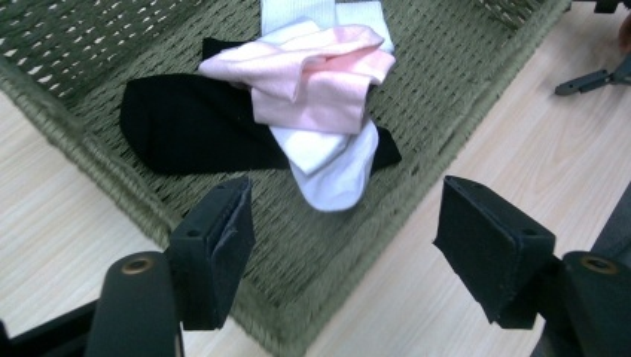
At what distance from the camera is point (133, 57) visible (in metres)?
0.278

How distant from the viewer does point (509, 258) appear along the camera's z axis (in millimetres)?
69

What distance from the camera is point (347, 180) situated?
0.828 feet

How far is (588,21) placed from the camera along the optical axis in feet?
1.211

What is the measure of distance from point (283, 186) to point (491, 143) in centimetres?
20.6

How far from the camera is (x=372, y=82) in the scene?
23.2 cm

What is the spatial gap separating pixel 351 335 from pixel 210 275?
21.4cm

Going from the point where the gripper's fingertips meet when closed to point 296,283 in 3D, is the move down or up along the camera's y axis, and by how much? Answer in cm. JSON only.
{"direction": "down", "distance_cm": 7.3}

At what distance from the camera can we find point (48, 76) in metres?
0.239

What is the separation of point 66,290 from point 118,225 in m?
0.055

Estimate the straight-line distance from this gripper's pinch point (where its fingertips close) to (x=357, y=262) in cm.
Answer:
5.1

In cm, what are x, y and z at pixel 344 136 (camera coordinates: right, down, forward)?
(2.2, -3.2, 24.4)

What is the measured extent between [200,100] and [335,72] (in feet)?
0.359

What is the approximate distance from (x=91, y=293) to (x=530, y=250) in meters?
0.273

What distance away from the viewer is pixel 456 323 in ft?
0.867

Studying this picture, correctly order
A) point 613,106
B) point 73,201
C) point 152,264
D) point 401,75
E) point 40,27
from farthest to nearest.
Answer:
1. point 613,106
2. point 401,75
3. point 73,201
4. point 40,27
5. point 152,264

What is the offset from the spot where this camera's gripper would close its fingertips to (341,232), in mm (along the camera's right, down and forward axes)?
(11, 37, 150)

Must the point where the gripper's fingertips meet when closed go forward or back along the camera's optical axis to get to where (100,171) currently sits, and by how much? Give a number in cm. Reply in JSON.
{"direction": "forward", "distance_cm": 3.1}

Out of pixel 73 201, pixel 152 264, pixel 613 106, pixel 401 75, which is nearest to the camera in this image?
pixel 152 264

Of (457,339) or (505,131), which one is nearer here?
(457,339)

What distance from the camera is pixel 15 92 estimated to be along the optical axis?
0.151 meters

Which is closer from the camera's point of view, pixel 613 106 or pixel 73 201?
pixel 73 201

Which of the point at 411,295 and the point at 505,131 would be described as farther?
the point at 505,131

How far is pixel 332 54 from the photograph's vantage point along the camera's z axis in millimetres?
226

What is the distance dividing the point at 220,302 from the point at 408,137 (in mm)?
254

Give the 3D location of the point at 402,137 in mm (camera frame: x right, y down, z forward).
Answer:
(79, -38, 295)

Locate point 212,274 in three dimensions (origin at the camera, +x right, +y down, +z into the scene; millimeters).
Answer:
(-22, 21, 70)
